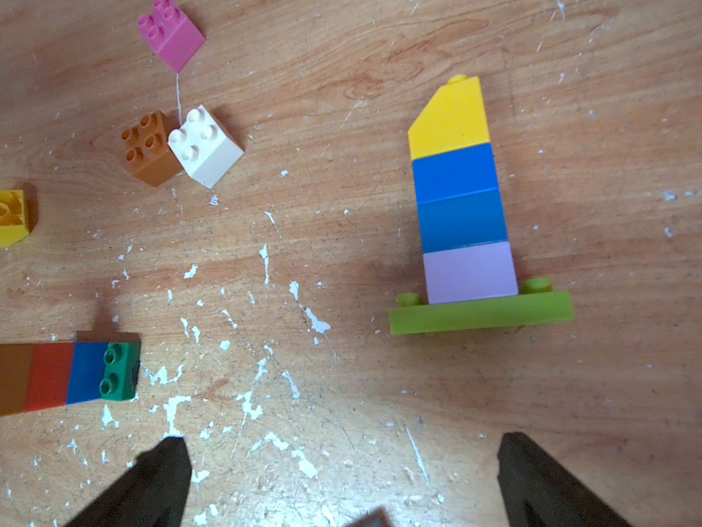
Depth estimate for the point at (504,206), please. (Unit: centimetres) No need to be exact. I'd estimate 16 centimeters.
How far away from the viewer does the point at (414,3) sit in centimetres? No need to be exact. About 19 centimeters from the camera.
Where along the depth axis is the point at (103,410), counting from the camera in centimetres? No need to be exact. About 20 centimeters from the camera.
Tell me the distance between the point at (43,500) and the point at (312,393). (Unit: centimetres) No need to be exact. They're about 20 centimeters apart.
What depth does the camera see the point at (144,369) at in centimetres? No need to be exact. Looks like 20 centimeters.
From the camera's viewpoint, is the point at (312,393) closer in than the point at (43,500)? Yes
